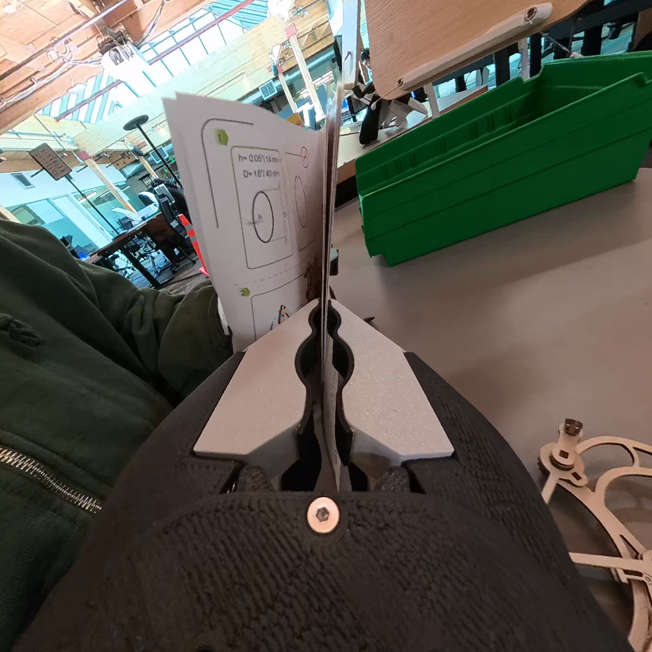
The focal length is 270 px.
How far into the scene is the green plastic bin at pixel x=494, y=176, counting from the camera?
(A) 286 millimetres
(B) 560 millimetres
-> (A) 286 millimetres
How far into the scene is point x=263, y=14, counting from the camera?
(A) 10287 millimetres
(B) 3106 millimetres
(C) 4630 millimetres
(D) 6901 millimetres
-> (C) 4630 millimetres
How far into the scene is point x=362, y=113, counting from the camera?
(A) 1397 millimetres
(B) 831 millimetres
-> (A) 1397 millimetres
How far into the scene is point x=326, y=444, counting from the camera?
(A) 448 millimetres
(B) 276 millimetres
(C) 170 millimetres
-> (C) 170 millimetres
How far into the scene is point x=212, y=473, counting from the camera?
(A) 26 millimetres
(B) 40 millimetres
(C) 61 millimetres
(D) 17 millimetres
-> (C) 61 millimetres
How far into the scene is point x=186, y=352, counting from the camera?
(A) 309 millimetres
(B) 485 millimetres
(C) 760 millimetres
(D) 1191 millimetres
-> (A) 309 millimetres
